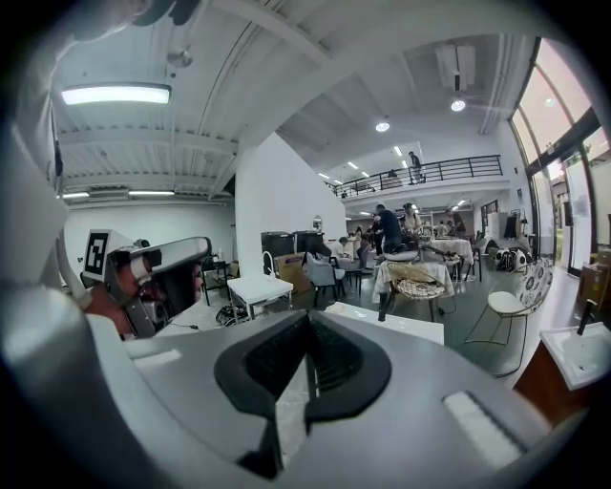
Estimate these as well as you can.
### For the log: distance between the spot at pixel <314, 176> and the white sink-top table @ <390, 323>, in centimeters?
416 centimeters.

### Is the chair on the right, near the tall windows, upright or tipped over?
The chair is upright.

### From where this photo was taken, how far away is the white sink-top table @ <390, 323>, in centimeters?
69 centimeters.

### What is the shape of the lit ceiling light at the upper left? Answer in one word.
Rectangular

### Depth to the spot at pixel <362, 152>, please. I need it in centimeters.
602 centimeters.

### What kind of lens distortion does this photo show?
Strong fisheye distortion

